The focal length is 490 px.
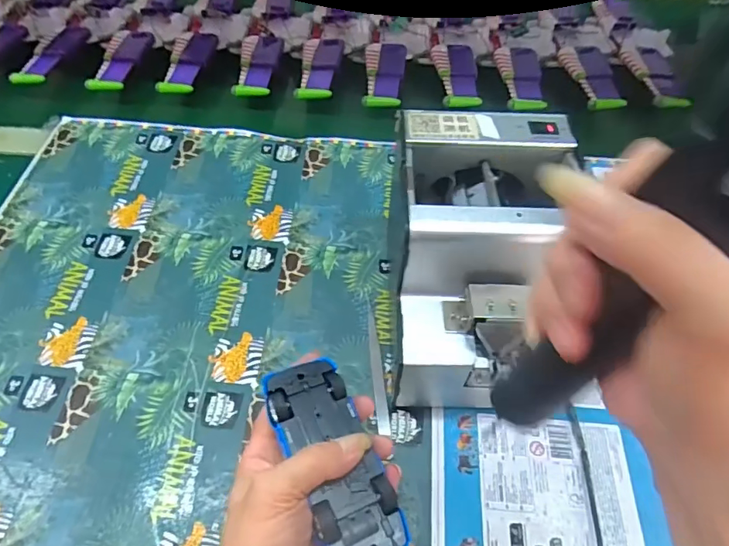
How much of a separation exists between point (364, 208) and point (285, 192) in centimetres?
8.6

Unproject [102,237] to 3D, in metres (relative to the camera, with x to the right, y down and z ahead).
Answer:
(-0.250, -0.034, 0.470)

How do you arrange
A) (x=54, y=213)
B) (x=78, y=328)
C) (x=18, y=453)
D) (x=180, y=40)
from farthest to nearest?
(x=180, y=40)
(x=54, y=213)
(x=78, y=328)
(x=18, y=453)

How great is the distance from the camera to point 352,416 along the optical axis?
31.9 centimetres

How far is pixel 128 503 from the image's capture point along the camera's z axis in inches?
13.27

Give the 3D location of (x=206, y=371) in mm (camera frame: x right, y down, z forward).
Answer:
(-127, 79, 394)

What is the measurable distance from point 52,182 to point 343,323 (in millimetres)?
345

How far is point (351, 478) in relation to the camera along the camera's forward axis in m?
0.29

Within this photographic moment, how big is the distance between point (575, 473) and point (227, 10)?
0.69m

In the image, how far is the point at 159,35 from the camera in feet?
2.10

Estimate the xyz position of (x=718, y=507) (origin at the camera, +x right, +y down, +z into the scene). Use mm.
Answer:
(129, 86, 180)

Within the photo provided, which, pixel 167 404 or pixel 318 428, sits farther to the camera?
pixel 167 404

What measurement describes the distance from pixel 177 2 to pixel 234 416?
0.60 meters

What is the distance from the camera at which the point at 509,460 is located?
0.36 metres

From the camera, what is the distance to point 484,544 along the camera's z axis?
0.33 metres

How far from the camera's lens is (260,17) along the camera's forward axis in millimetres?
649

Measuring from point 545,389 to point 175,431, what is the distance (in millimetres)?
270

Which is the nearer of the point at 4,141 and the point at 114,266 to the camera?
the point at 114,266

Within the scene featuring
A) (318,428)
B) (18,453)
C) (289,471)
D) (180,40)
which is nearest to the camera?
(289,471)

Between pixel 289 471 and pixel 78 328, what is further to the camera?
pixel 78 328

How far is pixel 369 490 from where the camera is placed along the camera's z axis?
0.29m

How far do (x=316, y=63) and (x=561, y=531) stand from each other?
21.34 inches

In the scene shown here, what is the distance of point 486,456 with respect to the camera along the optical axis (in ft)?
1.19
